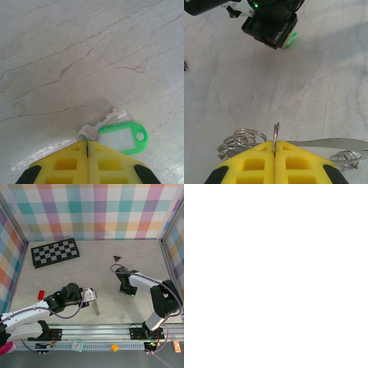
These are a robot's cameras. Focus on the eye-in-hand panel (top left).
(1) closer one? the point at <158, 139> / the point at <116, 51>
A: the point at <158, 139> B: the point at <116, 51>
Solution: B: the point at <116, 51>
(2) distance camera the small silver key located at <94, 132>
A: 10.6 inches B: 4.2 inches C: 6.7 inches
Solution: B: 4.2 inches
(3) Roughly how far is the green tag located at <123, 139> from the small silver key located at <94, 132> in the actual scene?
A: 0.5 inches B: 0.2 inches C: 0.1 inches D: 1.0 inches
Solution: D: 1.0 inches
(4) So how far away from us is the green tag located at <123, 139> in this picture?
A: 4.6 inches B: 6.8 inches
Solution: A: 4.6 inches
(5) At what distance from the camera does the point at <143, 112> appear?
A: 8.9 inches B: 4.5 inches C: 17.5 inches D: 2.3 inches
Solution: B: 4.5 inches
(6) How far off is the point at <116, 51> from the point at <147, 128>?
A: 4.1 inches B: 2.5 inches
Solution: B: 2.5 inches
